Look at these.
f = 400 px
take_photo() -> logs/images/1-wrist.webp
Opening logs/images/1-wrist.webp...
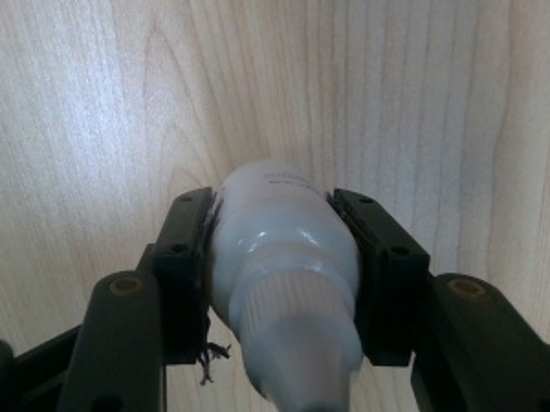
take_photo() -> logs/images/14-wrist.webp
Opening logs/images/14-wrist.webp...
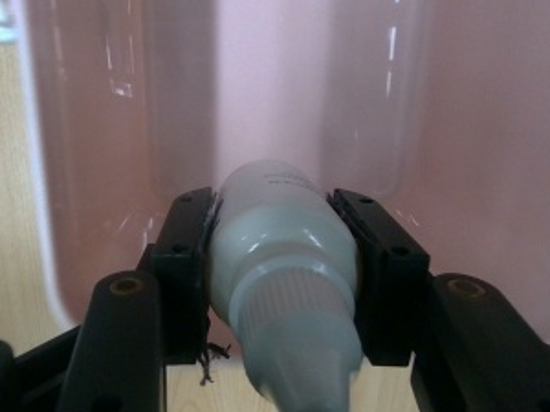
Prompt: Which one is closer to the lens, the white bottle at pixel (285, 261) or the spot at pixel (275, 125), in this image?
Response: The white bottle at pixel (285, 261).

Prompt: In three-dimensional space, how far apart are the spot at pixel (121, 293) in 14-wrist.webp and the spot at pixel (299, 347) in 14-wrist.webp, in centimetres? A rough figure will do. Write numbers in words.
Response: Three centimetres.

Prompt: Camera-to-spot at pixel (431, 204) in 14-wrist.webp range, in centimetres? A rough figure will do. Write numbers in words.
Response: Twenty-four centimetres.

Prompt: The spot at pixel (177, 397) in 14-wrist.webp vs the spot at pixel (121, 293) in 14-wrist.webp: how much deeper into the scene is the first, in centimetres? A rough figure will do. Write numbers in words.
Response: Twenty centimetres.

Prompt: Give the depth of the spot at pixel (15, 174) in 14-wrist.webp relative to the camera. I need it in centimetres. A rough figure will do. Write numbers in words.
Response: Twenty-one centimetres.

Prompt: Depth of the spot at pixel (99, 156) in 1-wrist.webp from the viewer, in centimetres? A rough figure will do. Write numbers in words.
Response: Thirteen centimetres.

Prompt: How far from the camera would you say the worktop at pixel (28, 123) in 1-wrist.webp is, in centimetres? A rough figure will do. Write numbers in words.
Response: Twelve centimetres.

